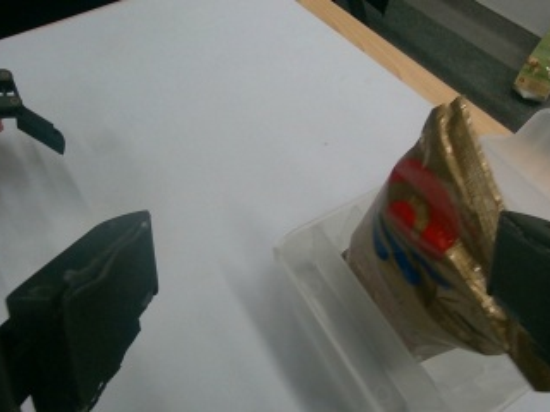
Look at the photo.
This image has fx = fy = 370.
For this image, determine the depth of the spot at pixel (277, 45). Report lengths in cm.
44.9 centimetres.
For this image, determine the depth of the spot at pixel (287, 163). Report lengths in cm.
35.7 centimetres.
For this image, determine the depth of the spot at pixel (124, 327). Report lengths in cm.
7.4 centimetres.
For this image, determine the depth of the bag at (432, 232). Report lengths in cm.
13.6 centimetres.
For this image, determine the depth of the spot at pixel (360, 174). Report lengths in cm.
34.9 centimetres.
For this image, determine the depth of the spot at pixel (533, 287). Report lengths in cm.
7.4 centimetres.
